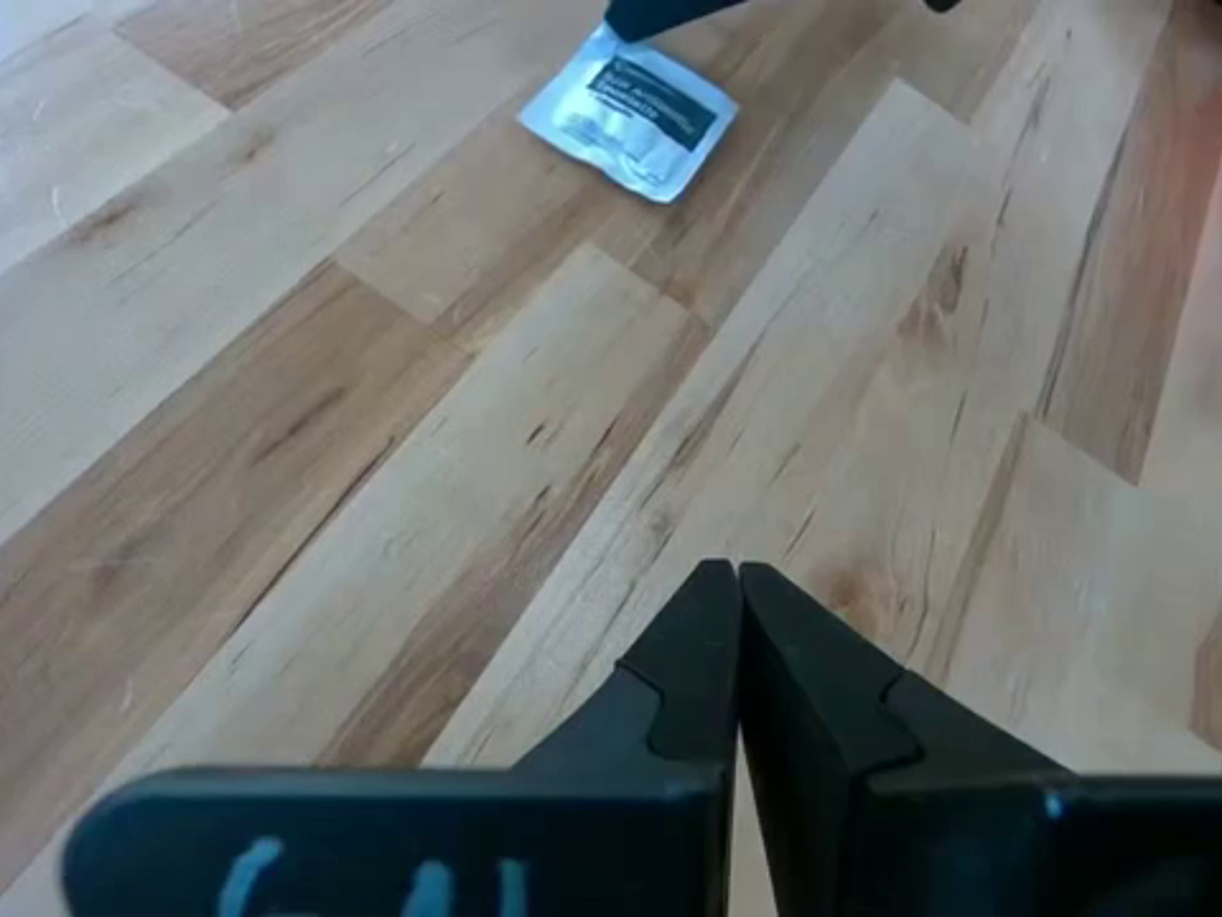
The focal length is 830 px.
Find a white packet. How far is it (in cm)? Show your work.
Pixel: (627, 110)
Edges: (560, 71), (704, 157)
Span in the image = √((704 - 560)² + (157 - 71)²) = 168 px
True span ≈ 5.1 cm
Depth = focal length · true span / span in the image = 830 · 5.1 / 168 = 25.2 cm
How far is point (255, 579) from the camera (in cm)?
16.6
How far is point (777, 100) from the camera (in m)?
0.276
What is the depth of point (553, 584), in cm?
18.5
